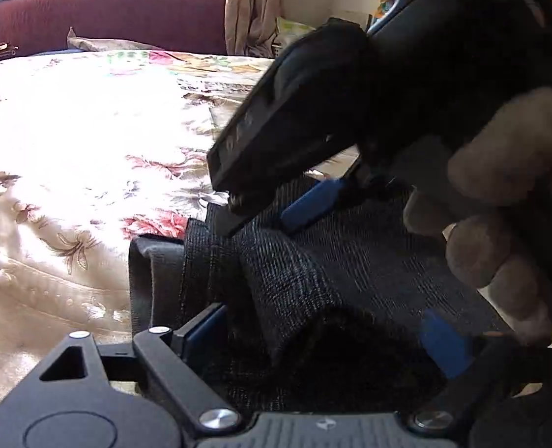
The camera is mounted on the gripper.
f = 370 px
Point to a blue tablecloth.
I can't find the blue tablecloth in this picture.

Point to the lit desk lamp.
The camera can't see the lit desk lamp from here.

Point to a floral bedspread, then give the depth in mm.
(52, 189), 335mm

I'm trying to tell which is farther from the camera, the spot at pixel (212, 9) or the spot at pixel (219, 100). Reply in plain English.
That's the spot at pixel (212, 9).

